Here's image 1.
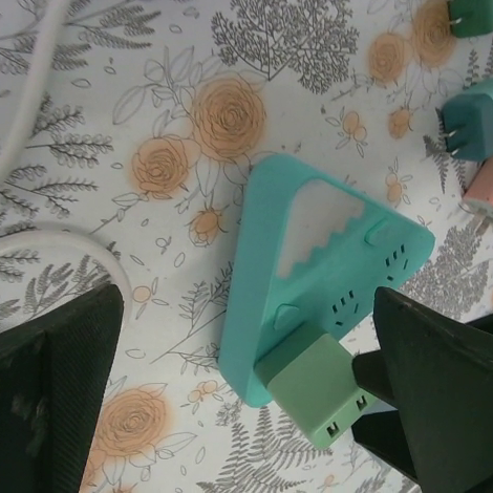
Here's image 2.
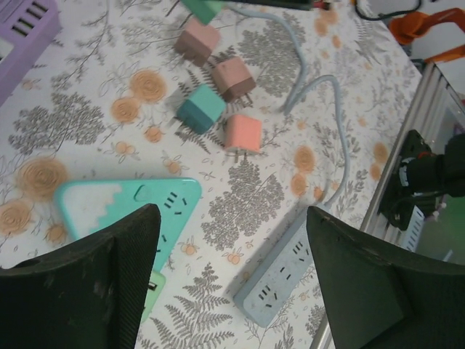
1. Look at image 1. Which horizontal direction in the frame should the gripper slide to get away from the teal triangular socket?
left
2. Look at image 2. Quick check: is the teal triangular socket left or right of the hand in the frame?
left
